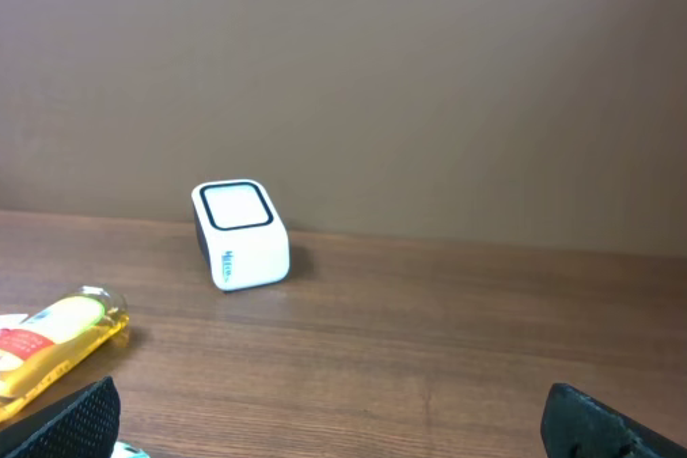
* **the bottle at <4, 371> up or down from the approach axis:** down
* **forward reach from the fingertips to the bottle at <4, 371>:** 165mm
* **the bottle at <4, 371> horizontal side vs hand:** left
